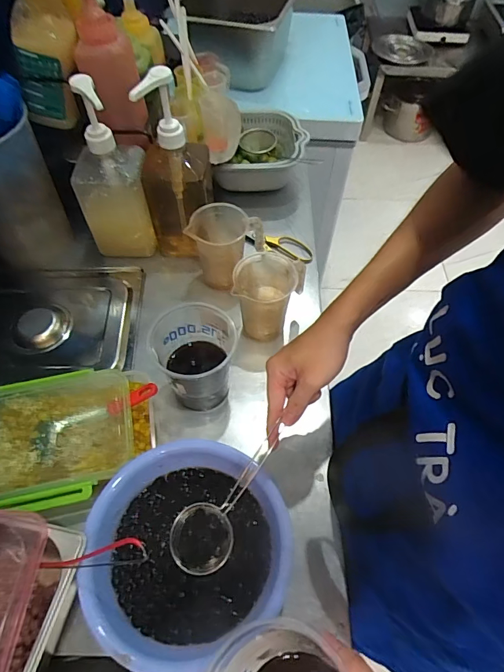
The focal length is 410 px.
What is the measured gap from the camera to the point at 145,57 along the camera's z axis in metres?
0.705

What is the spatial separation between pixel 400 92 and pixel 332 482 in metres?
2.188

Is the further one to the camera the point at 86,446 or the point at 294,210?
the point at 294,210

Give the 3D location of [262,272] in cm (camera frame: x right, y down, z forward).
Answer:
(1.6, -10.0, 64.3)

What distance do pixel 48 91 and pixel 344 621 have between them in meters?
0.837

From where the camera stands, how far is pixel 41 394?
0.532 m

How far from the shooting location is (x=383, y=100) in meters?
2.017

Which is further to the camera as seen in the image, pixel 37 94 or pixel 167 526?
pixel 37 94

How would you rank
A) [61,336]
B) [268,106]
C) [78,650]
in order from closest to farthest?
[78,650] → [61,336] → [268,106]

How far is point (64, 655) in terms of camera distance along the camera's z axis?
447mm

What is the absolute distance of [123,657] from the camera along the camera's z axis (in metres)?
0.381

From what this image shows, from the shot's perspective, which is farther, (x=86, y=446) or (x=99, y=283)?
(x=99, y=283)

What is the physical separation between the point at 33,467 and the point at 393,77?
222.1 centimetres

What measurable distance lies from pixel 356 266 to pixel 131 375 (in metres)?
1.366

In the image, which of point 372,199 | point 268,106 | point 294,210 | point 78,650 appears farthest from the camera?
point 372,199

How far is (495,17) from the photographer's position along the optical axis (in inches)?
79.22

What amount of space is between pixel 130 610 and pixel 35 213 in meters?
0.603

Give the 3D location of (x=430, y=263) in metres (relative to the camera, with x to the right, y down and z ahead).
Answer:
(0.186, -0.076, 0.425)

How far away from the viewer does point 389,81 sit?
1.940m

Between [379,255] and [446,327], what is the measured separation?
128mm

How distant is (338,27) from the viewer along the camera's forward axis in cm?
115.5

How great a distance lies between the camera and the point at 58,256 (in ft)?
2.520

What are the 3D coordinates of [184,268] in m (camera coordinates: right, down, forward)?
(-0.127, -0.127, 0.765)
